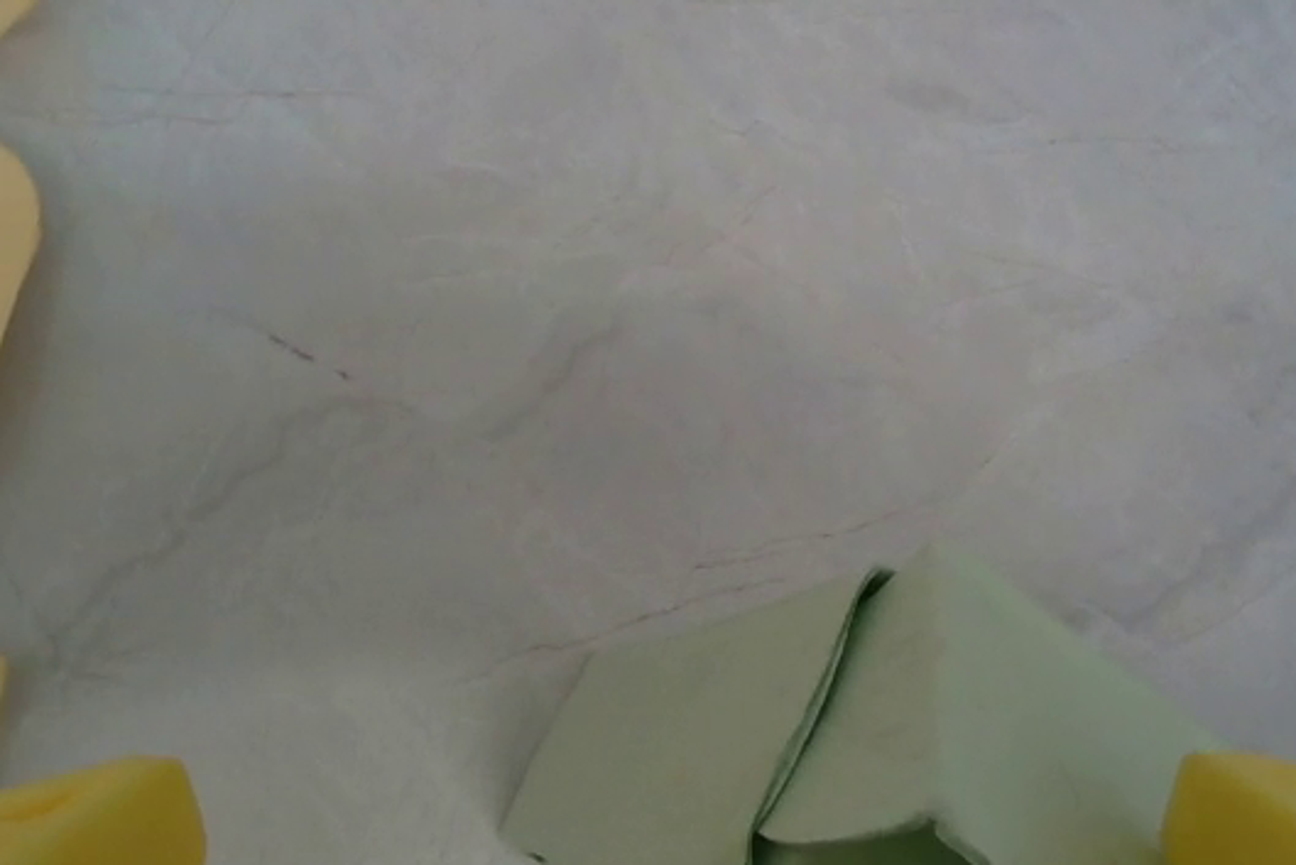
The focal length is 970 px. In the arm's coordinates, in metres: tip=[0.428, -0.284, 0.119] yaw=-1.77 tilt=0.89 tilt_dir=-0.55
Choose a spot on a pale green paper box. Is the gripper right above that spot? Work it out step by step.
Pale green paper box: pixel (885, 770)
Where the gripper would land: (469, 811)
Error right in the picture ≈ 0.015 m
Error up in the picture ≈ 0.003 m
Picture right, in the arm's axes = (cos(yaw), sin(yaw)) = (cos(-1.77), sin(-1.77)) = (-0.198, -0.980)
Picture up, in the arm's axes = (-sin(yaw), cos(yaw)) = (0.980, -0.198)
Move = error right × picture right + error up × picture up = 0.015 × (-0.198, -0.980) + 0.003 × (0.980, -0.198) = (0.000, -0.015) m
New position = tip + move = (0.428, -0.284) + (0.000, -0.015) = (0.428, -0.299) m
Distance to move = √(0.000² + (-0.015)²) = 0.015 m
Lined up (within 0.02 m)? 0.015 < 0.02, so yes
